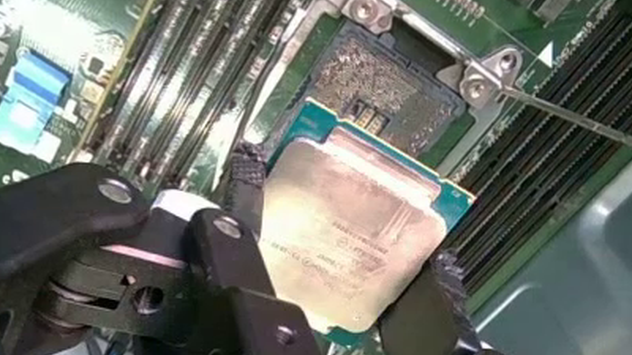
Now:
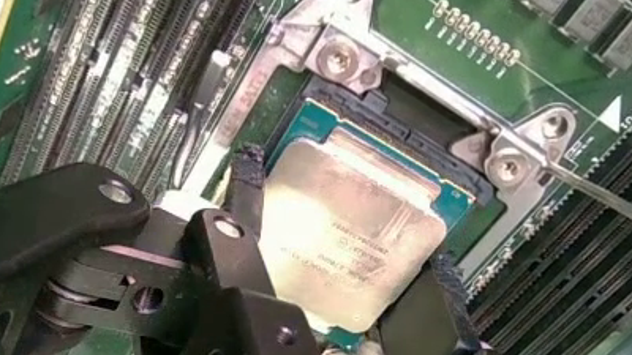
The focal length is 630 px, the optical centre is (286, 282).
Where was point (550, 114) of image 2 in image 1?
[505, 52]
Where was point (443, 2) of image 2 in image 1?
out of view
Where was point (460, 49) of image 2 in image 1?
[445, 5]
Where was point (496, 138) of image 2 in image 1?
[468, 67]
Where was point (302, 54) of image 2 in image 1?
[340, 5]
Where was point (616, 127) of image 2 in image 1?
[550, 63]
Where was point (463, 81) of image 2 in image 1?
[446, 27]
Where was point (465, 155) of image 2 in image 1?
[446, 80]
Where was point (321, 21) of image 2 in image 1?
out of view
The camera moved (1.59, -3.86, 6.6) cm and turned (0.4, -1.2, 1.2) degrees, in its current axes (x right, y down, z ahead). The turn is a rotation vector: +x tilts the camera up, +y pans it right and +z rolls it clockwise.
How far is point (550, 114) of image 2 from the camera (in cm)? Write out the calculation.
In image 1: (505, 52)
Lens distortion: small
Without the rotation = (505, 52) rotated by (-0.4, 1.2, -1.2) degrees = (514, 51)
Shift in y = 51 − 114 = -63 px
Pixels from centre = 51 − 282 = -231 px
Depth = (focal length × move down − pixels from centre × move ahead) ÷ shift = (630 × (-3.86) − (-231) × 6.6) ÷ (-63) = (-2431.8 − (-1524.6)) ÷ (-63) = -907.2 ÷ (-63) = 14.4 cm
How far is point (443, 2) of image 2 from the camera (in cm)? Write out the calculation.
In image 1: out of view, so can't triangulate
Depth by eye ≈ 12.8 cm
